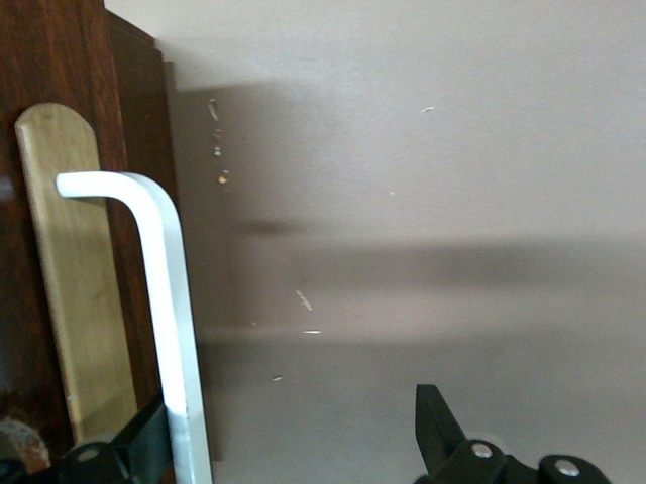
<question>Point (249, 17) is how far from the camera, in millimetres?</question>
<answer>Point (249, 17) sits about 245 millimetres away.</answer>
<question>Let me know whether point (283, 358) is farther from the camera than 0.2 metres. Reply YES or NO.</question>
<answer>YES</answer>
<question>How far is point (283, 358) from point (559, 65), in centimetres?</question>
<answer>That's roughly 26 centimetres.</answer>
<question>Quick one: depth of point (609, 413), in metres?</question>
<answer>0.26 metres, roughly.</answer>
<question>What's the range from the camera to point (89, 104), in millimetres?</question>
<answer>Close to 148 millimetres.</answer>
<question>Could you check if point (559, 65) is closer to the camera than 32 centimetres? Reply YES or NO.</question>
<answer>YES</answer>
